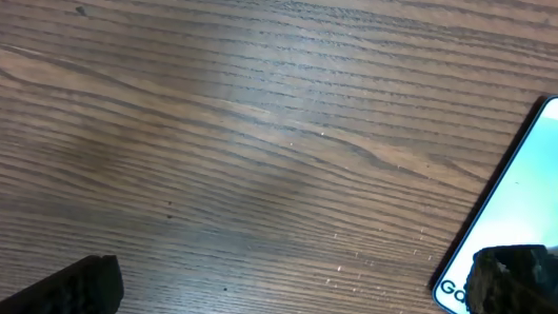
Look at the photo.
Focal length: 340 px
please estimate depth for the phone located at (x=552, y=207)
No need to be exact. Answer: Roughly 23 centimeters.
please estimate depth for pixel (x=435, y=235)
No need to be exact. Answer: Roughly 23 centimeters.
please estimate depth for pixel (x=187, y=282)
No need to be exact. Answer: Roughly 20 centimeters.
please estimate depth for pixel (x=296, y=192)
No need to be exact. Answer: Roughly 21 centimeters.
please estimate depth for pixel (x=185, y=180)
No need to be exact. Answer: Roughly 19 centimeters.
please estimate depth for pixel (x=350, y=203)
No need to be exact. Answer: Roughly 21 centimeters.
